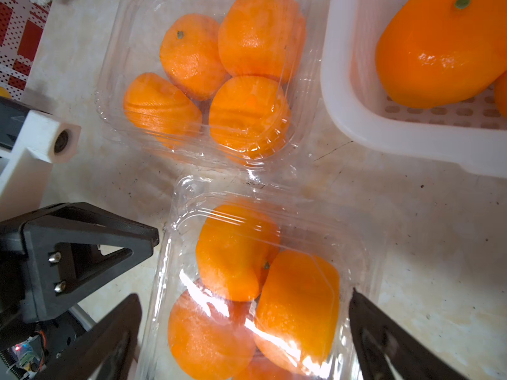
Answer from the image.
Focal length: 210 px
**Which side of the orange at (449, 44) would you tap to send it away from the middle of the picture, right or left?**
left

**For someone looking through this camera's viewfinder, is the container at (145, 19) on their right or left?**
left

